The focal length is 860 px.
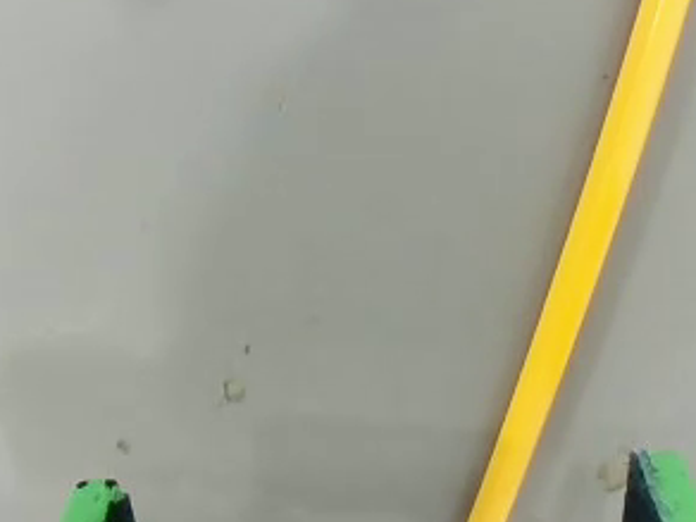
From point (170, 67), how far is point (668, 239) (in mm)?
86

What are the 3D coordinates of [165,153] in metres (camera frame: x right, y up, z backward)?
(-0.029, 0.017, -0.134)

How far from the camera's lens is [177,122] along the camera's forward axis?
132 millimetres

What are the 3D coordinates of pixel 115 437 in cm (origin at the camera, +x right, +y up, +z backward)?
(-4.4, -3.3, -15.8)

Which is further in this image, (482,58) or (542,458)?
(542,458)

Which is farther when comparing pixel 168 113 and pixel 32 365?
pixel 32 365

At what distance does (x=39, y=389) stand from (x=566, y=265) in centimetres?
9.7

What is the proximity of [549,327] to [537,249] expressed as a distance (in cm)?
1.4

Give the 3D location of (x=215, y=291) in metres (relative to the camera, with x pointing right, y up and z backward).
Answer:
(-0.022, -0.005, -0.144)

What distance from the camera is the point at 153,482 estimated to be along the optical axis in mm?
162

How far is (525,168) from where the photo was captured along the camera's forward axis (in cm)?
13.5

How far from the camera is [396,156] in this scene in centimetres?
13.4

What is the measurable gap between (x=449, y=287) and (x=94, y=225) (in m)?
0.06

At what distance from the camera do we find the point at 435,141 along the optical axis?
133 mm

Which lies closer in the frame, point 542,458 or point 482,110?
point 482,110

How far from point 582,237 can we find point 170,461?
0.284ft

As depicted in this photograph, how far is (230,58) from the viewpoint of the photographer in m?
0.13

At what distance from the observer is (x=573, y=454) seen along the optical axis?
0.521 ft

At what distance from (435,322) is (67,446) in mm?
75

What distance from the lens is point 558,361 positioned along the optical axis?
5.78 inches

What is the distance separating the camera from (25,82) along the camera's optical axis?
5.05 inches
